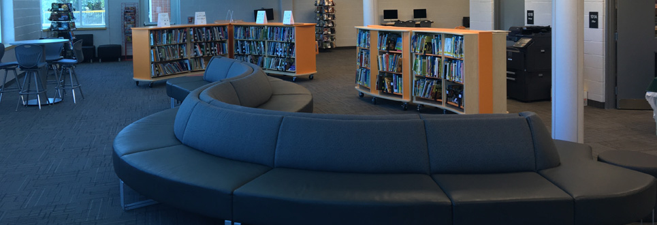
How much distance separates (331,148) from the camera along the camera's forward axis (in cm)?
361

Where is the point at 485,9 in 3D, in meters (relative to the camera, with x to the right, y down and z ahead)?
(2.76, -1.80, 10.56)

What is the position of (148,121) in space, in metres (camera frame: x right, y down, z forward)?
(-1.57, 0.07, 5.24)

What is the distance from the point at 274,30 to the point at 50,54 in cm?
432

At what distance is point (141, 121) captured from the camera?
17.1ft

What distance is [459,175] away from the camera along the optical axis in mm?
3529

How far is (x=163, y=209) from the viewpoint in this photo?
4.22 metres

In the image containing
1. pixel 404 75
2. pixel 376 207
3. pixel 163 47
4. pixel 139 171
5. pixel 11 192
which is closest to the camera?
pixel 376 207

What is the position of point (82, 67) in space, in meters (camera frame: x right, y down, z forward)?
(-6.08, -1.10, 14.87)

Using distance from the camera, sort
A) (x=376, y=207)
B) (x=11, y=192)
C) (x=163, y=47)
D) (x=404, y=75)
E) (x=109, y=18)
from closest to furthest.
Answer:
(x=376, y=207) → (x=11, y=192) → (x=404, y=75) → (x=163, y=47) → (x=109, y=18)

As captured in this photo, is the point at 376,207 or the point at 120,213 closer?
the point at 376,207

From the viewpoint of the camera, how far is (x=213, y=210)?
3.42 m

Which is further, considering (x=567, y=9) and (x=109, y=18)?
(x=109, y=18)

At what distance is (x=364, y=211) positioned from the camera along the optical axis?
3.14 metres

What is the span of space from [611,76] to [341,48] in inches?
491

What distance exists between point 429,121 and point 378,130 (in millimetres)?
314

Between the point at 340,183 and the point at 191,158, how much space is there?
1139 mm

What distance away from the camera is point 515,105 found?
8.61 metres

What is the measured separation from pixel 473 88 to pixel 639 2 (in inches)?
102

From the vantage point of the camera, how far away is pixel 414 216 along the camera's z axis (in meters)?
3.12

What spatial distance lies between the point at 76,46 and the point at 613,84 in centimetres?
818

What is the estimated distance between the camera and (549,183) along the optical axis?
11.0ft

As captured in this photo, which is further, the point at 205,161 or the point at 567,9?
the point at 567,9
